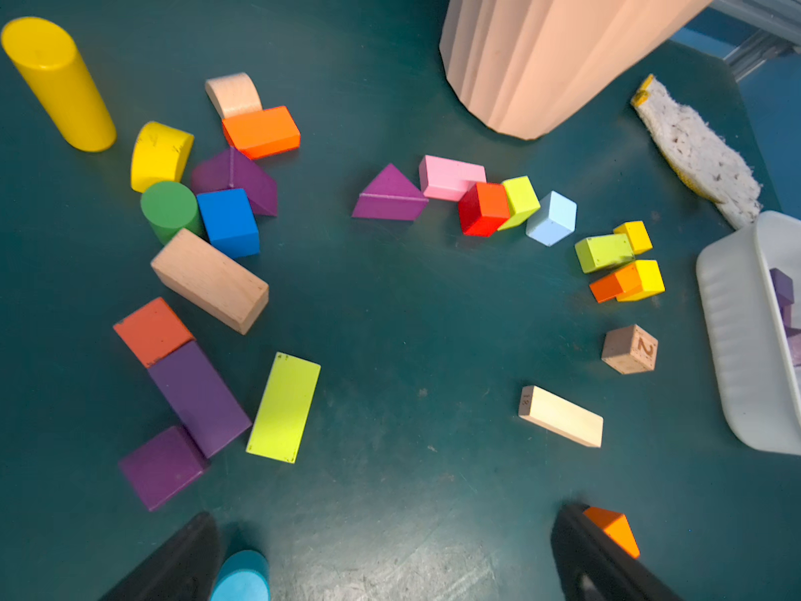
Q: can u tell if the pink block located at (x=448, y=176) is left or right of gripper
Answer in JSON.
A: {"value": "right"}
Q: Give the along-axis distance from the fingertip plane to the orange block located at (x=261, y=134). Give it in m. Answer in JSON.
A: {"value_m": 0.217}
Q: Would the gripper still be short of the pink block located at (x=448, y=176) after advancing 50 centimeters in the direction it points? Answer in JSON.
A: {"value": false}
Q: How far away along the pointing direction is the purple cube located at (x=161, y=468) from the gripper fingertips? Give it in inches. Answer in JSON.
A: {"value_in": 2.4}
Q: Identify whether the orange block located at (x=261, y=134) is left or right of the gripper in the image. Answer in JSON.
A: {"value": "left"}
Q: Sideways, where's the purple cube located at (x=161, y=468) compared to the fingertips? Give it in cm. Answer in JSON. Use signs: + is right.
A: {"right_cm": -11.4}
